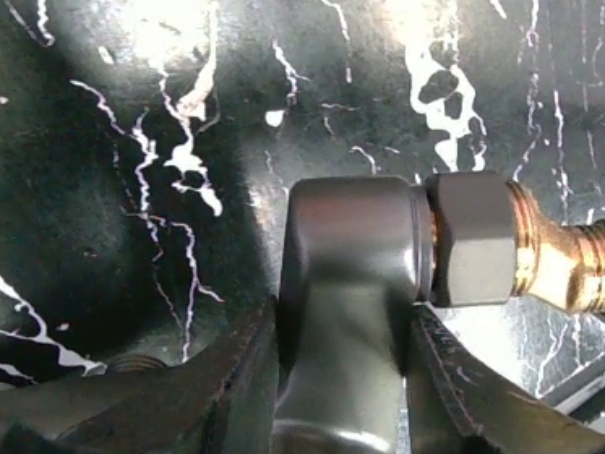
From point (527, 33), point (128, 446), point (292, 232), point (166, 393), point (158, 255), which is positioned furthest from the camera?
point (527, 33)

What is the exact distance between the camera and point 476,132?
0.236 m

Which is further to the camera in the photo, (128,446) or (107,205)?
(107,205)

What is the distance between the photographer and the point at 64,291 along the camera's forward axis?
0.195 meters

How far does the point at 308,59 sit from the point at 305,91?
0.033 ft

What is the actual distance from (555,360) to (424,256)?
220 millimetres

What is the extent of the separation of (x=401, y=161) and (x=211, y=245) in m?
0.074

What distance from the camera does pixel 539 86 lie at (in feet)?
0.787

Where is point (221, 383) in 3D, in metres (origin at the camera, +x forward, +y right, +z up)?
(0.094, -0.012, -0.023)

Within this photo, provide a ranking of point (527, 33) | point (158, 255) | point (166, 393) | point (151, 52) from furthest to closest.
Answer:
point (527, 33) → point (158, 255) → point (151, 52) → point (166, 393)

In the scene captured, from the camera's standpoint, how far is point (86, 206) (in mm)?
188

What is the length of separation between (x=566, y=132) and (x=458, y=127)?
57 mm

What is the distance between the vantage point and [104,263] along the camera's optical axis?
197 mm

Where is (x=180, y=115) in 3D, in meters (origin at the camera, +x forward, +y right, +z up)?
(0.189, -0.035, 0.033)

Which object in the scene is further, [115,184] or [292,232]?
[115,184]

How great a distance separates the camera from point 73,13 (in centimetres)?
16.9

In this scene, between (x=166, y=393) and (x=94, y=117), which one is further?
(x=94, y=117)

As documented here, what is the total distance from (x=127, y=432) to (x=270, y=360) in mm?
60

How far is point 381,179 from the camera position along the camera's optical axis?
0.130m

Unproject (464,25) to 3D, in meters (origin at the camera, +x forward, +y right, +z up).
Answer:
(0.216, 0.057, 0.070)

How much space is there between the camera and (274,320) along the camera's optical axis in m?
0.138

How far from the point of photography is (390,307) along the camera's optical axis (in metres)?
0.130

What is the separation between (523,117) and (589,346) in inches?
5.67
